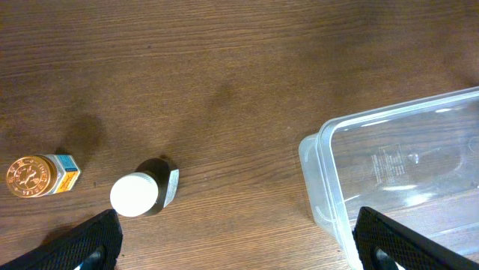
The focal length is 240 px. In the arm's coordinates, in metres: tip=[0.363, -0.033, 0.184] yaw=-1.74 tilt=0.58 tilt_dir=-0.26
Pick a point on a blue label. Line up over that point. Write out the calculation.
Blue label: pixel (63, 157)
Where the gripper would land: (228, 184)
Offset right in the picture ≈ -0.176 m
Offset up in the picture ≈ 0.028 m
Picture right, in the arm's axes = (cos(yaw), sin(yaw)) = (cos(-1.74), sin(-1.74)) = (-0.168, -0.986)
Picture up, in the arm's axes = (-sin(yaw), cos(yaw)) = (0.986, -0.168)
Move = offset right · picture right + offset up · picture up = -0.176 · (-0.168, -0.986) + 0.028 · (0.986, -0.168) = (0.057, 0.169) m
Goal = tip + move = (0.363, -0.033) + (0.057, 0.169) = (0.420, 0.136) m
Length of the move = √(0.057² + 0.169²) = 0.178 m
Lined up to begin with (within 0.02 m)? 0.178 ≥ 0.02, so no
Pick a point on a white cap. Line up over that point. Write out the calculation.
White cap: pixel (133, 194)
Where the gripper would land: (228, 184)
Offset right in the picture ≈ -0.070 m
Offset up in the picture ≈ 0.000 m
Picture right, in the arm's axes = (cos(yaw), sin(yaw)) = (cos(-1.74), sin(-1.74)) = (-0.168, -0.986)
Picture up, in the arm's axes = (-sin(yaw), cos(yaw)) = (0.986, -0.168)
Move = offset right · picture right + offset up · picture up = -0.070 · (-0.168, -0.986) + 0.000 · (0.986, -0.168) = (0.012, 0.069) m
Goal = tip + move = (0.363, -0.033) + (0.012, 0.069) = (0.375, 0.036) m
Length of the move = √(0.012² + 0.069²) = 0.070 m
Lined up to begin with (within 0.02 m)? 0.070 ≥ 0.02, so no
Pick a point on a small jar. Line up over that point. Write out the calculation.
Small jar: pixel (43, 175)
Where the gripper would land: (228, 184)
Offset right in the picture ≈ -0.173 m
Offset up in the picture ≈ 0.010 m
Picture right, in the arm's axes = (cos(yaw), sin(yaw)) = (cos(-1.74), sin(-1.74)) = (-0.168, -0.986)
Picture up, in the arm's axes = (-sin(yaw), cos(yaw)) = (0.986, -0.168)
Move = offset right · picture right + offset up · picture up = -0.173 · (-0.168, -0.986) + 0.010 · (0.986, -0.168) = (0.039, 0.169) m
Goal = tip + move = (0.363, -0.033) + (0.039, 0.169) = (0.402, 0.136) m
Length of the move = √(0.039² + 0.169²) = 0.173 m
Lined up to begin with (within 0.02 m)? 0.173 ≥ 0.02, so no
